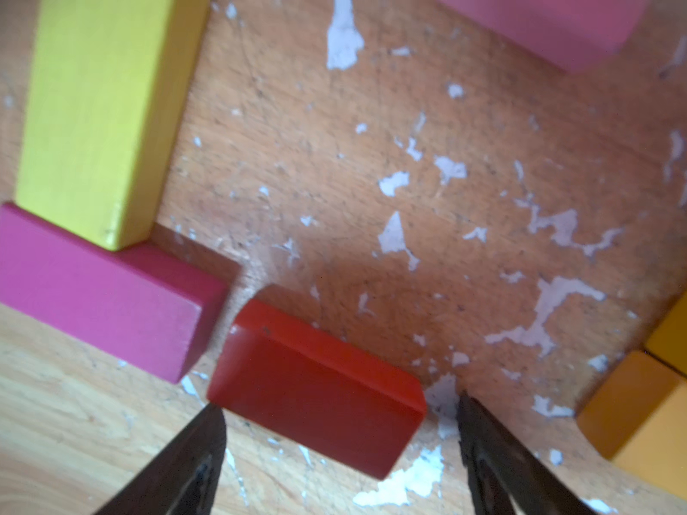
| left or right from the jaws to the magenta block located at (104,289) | left |
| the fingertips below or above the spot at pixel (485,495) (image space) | above |
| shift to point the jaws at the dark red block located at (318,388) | left by 7 mm, then up by 19 mm |
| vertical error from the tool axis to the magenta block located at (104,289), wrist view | up by 43 mm |
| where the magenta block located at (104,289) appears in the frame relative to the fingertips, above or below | above |
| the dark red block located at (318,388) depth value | 82 mm |
